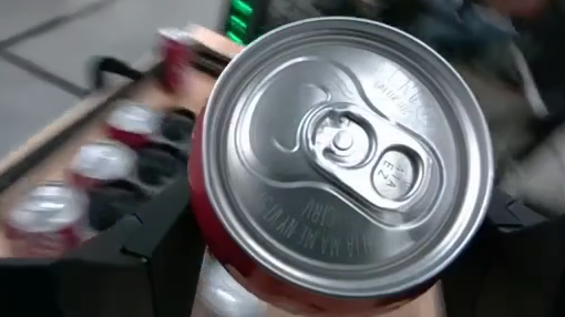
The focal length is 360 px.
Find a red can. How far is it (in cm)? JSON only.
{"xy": [175, 38], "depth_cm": 65.4}
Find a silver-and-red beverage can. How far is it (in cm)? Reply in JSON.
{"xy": [133, 123], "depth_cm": 40.9}
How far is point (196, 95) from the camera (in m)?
0.742
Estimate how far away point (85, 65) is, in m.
2.089
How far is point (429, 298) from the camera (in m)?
0.075
